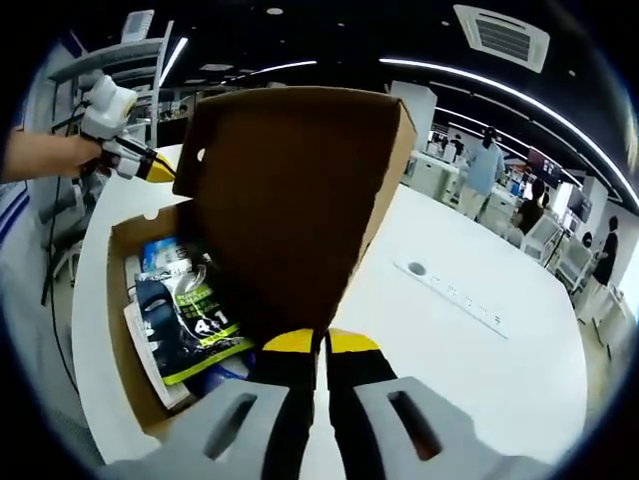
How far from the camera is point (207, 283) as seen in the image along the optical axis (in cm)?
20.5

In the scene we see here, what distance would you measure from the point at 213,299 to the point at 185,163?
0.655ft

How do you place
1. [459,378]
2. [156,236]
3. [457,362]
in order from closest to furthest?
[459,378]
[457,362]
[156,236]

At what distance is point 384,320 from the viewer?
275mm

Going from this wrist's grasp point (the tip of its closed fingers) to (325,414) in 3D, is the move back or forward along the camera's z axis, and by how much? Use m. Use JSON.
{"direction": "forward", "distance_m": 0.027}

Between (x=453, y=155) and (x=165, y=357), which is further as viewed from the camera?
(x=453, y=155)

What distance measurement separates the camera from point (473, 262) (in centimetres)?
44.3

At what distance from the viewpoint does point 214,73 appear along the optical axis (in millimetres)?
4136

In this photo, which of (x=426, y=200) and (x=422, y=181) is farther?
(x=422, y=181)

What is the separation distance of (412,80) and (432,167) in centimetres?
340.1

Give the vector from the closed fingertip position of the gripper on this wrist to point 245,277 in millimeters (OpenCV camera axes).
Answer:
(-89, -13, 76)

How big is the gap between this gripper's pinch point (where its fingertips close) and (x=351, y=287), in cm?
20.2

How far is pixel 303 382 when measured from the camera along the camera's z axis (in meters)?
0.063

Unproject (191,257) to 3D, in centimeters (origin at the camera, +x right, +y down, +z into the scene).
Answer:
(-17.7, 2.9, 24.8)

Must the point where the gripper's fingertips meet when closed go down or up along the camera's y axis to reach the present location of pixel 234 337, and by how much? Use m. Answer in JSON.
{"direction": "down", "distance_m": 0.031}

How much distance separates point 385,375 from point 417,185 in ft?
10.373

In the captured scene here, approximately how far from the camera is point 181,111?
4136mm

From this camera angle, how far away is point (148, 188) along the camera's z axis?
0.519 meters

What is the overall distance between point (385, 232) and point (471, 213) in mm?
2386

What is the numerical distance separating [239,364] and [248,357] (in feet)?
0.035

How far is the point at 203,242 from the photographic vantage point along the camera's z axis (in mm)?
275

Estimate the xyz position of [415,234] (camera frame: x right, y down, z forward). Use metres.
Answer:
(0.251, -0.005, 0.517)

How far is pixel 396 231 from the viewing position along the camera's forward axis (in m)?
0.510

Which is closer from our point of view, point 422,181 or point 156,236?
point 156,236

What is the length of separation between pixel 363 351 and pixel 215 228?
22.7 cm

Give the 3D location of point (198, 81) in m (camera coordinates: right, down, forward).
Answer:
(-3.582, -4.535, 4.121)

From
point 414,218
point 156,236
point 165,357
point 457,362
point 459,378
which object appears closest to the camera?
point 165,357
